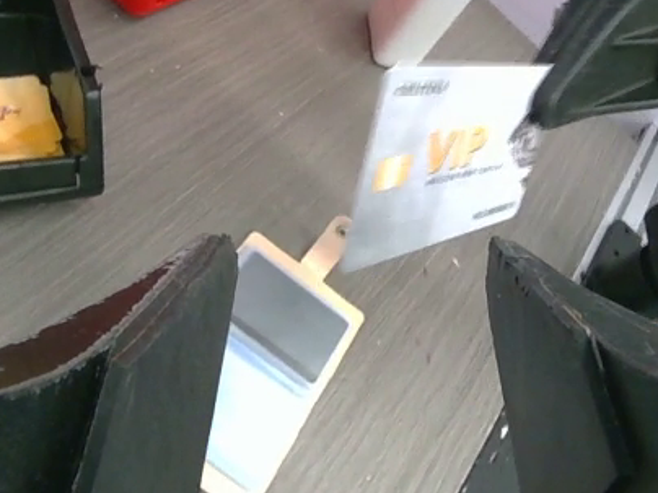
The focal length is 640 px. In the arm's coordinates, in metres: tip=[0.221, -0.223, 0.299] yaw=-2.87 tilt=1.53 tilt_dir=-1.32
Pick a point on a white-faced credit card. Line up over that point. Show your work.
White-faced credit card: at (448, 160)
Where the gripper would land: (140, 479)
Gap right in the image ~ 0.026 m
Gap up in the image ~ 0.032 m
Image right, in the arm's axes = (cos(yaw), sin(yaw)) = (cos(-2.87), sin(-2.87)) = (-0.963, -0.268)
Image up, in the arm's axes = (-sin(yaw), cos(yaw)) = (0.268, -0.963)
Move = gap right * image right + gap up * image up = 0.026 * (-0.963, -0.268) + 0.032 * (0.268, -0.963) = (-0.016, -0.038) m
New position = tip + move = (0.221, -0.223) + (-0.016, -0.038) = (0.205, -0.261) m
Distance to move = sqrt((-0.016)**2 + (-0.038)**2) = 0.041 m
Lined up before the move (within 0.02 m)? 0.041 >= 0.02, so no
